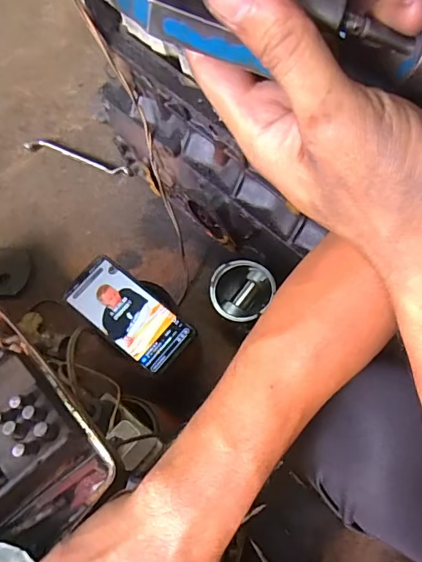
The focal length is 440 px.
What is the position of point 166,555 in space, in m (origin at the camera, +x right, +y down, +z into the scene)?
(-0.022, 0.147, 0.237)

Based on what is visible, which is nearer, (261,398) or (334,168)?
(334,168)

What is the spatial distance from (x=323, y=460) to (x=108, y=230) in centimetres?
67.8

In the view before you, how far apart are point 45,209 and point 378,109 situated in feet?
2.783

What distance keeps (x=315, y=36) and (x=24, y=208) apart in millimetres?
855

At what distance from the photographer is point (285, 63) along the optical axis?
5.60 inches

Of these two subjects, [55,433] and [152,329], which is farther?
[152,329]

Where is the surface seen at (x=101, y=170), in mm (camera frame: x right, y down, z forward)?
(-200, -210, 924)

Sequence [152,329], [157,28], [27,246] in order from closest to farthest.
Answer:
[157,28]
[152,329]
[27,246]

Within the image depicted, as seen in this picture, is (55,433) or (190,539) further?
(55,433)

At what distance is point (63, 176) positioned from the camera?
93.2cm

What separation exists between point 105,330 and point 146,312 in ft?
0.174

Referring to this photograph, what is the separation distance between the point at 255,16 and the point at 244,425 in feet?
0.636

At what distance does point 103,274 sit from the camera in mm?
596

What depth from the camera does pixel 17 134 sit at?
3.263 feet

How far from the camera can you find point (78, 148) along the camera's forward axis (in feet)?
3.197

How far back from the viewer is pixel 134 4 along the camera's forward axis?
164mm

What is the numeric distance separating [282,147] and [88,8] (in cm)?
60.8

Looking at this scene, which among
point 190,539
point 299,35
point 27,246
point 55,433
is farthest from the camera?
point 27,246

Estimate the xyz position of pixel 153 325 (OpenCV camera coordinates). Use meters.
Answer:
(-0.064, 0.057, 0.560)

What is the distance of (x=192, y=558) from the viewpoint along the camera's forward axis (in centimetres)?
23.7

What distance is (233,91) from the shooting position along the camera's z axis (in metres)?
0.175

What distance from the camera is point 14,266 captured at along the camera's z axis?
855 mm
